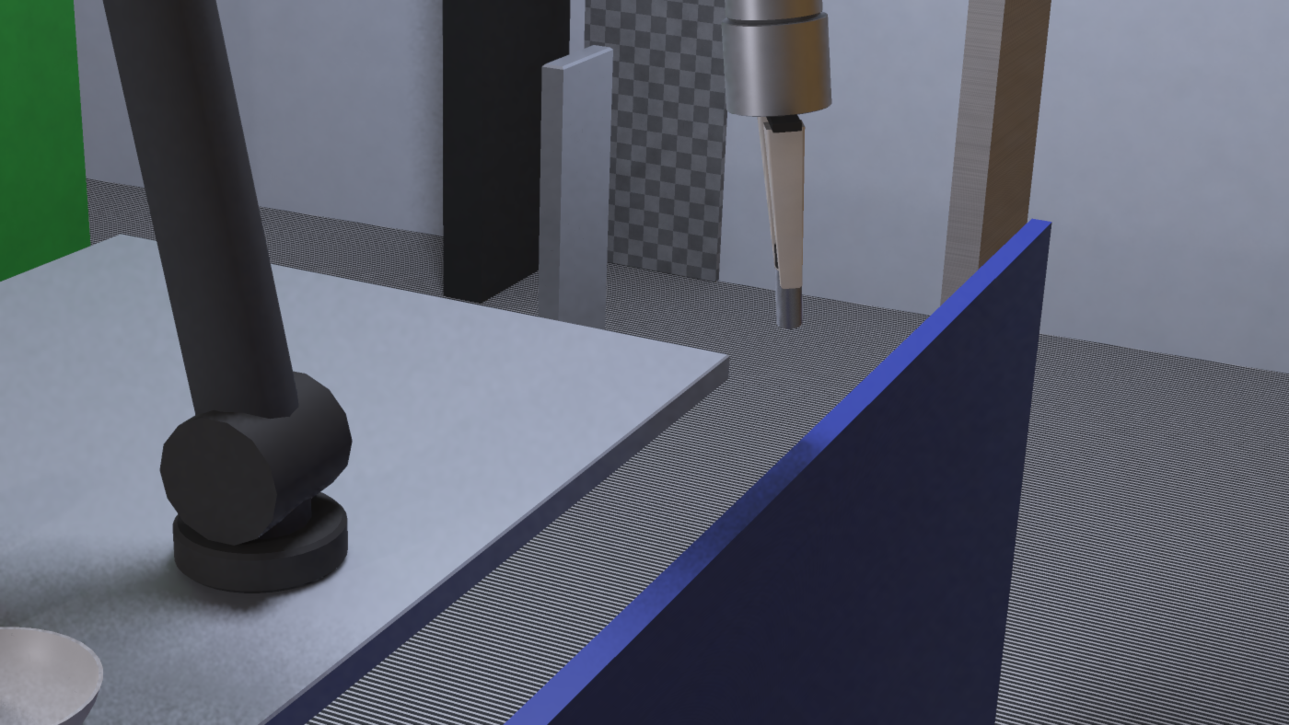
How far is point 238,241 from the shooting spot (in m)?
1.519

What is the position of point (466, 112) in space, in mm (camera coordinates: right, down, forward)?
(-378, -530, 4205)

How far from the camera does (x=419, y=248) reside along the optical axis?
4.693 m

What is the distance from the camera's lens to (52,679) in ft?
4.582

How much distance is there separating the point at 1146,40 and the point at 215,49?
2.881 m

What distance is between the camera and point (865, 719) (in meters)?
1.624

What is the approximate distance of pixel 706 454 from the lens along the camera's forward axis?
3627 millimetres

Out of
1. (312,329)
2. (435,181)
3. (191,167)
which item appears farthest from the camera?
(435,181)

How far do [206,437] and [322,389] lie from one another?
0.117 m

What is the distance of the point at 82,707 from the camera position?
4.307 feet

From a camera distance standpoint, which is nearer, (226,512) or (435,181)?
(226,512)

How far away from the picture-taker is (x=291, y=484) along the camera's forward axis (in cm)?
155.1

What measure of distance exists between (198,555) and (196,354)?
16.1 centimetres

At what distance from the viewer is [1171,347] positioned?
4.196 m

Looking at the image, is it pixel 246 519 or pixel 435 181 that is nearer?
pixel 246 519

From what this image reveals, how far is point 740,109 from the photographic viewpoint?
1.316 m

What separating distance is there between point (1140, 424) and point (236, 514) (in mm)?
2613

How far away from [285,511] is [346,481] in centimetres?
21.3

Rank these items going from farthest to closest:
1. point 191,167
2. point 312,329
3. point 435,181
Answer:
point 435,181, point 312,329, point 191,167

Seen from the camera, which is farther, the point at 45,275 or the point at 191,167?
the point at 45,275

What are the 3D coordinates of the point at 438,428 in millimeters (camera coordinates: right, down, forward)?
(-196, 63, 1893)

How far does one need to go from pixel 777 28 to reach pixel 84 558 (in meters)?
0.740

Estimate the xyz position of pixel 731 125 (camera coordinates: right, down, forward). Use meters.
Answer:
(0.194, -0.527, 4.412)
